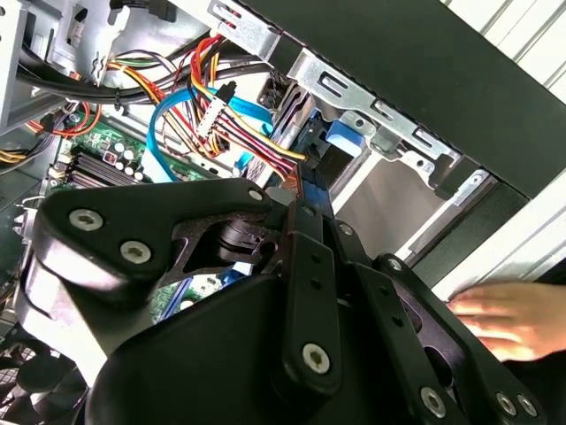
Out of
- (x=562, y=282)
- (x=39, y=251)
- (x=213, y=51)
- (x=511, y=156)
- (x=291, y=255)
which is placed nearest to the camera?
(x=39, y=251)

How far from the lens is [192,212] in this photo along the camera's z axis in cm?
9.1

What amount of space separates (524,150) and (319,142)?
86mm

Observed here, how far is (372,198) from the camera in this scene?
0.913 ft

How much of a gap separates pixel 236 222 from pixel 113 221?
0.133 ft

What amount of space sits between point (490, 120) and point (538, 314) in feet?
1.118

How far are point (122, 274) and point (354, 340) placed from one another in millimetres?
54

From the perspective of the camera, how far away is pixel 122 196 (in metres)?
0.082

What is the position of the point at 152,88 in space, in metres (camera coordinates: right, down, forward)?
(-0.084, -0.079, 0.225)

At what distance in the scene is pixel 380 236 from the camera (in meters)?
0.238

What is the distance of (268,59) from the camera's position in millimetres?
131

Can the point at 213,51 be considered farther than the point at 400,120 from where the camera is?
Yes

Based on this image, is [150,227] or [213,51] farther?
[213,51]

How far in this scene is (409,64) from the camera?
12.7 centimetres

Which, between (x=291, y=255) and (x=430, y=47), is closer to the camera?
(x=291, y=255)

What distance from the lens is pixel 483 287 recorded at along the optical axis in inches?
15.42

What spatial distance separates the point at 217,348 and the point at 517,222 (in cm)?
39.9

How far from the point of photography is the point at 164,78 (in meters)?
0.242

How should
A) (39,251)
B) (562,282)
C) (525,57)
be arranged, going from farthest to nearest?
1. (562,282)
2. (525,57)
3. (39,251)

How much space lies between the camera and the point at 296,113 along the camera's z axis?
187mm

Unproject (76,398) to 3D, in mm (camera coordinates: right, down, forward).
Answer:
(-196, 179, 330)

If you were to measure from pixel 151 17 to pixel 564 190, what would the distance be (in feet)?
1.352

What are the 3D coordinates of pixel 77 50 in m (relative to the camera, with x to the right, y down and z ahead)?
(-0.135, -0.106, 0.228)
